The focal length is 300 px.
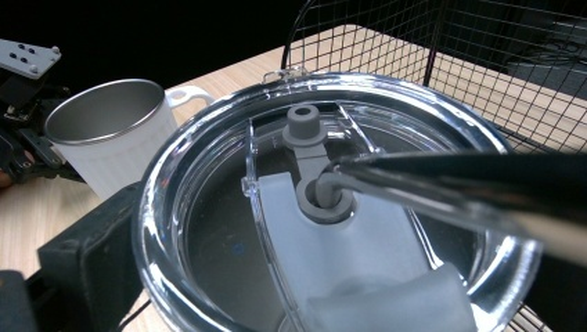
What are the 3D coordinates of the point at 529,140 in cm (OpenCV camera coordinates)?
(24.0, -2.6, 30.2)

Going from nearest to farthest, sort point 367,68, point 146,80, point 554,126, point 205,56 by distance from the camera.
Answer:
point 146,80, point 554,126, point 367,68, point 205,56

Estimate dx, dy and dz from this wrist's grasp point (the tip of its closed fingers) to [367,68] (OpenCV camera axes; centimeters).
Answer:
(10.2, -15.2, 33.5)

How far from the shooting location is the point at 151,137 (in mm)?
220

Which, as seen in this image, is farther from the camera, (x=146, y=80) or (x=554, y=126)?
(x=554, y=126)

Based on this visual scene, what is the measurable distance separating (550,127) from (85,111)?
44.8 cm

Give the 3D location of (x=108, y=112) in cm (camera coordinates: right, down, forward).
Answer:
(-15.6, -4.5, 25.4)

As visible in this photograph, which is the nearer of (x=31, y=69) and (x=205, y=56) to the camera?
(x=31, y=69)

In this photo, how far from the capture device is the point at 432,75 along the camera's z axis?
415 millimetres

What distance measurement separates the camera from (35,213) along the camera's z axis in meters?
0.293

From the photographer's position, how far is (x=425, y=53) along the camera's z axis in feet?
1.534

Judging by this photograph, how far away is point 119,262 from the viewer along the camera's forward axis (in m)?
0.066

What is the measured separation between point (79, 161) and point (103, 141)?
2.8 cm

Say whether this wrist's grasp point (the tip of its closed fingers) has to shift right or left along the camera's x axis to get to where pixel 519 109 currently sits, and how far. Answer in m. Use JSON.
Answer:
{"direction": "right", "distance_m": 0.252}

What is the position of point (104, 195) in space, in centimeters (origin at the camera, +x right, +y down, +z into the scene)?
(-15.0, 2.4, 23.8)

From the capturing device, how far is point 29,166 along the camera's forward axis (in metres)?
0.256

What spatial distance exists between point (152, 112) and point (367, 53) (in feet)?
1.239

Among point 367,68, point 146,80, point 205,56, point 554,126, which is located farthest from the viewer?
point 205,56

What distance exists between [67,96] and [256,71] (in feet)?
0.819

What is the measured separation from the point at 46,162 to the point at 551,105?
1.742 feet

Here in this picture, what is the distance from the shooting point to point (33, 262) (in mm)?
253

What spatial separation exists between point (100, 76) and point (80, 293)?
107.4cm

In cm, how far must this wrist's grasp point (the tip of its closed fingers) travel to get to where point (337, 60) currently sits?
40.8

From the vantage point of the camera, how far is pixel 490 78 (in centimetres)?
40.0

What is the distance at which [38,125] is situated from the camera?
29.7 centimetres

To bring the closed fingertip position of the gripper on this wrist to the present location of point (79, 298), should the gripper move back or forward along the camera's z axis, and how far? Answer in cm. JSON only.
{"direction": "back", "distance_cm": 5.5}

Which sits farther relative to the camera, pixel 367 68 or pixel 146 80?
pixel 367 68
